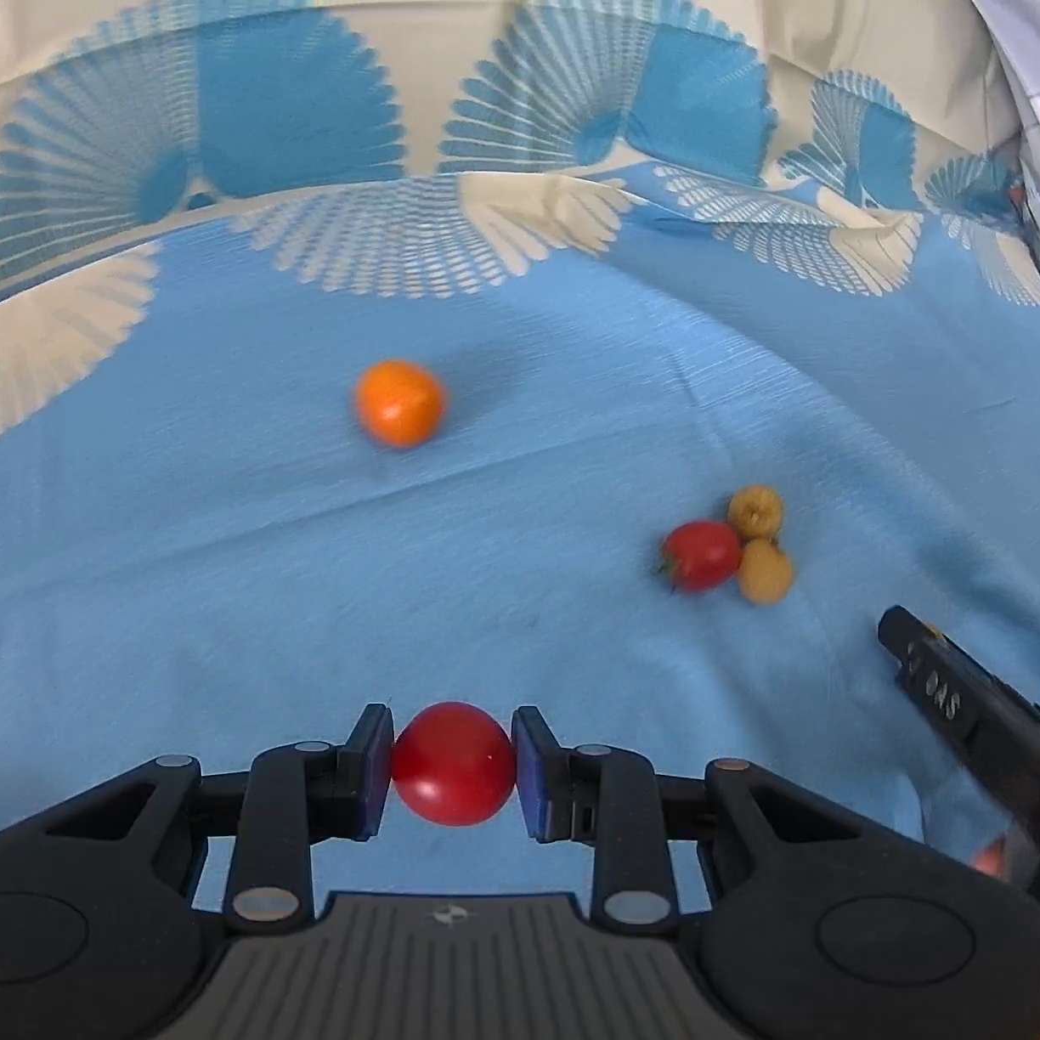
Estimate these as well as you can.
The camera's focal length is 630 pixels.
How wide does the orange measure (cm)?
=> 3.9
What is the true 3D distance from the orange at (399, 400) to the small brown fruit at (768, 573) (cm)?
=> 16.7
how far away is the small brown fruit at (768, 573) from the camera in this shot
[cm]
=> 23.7
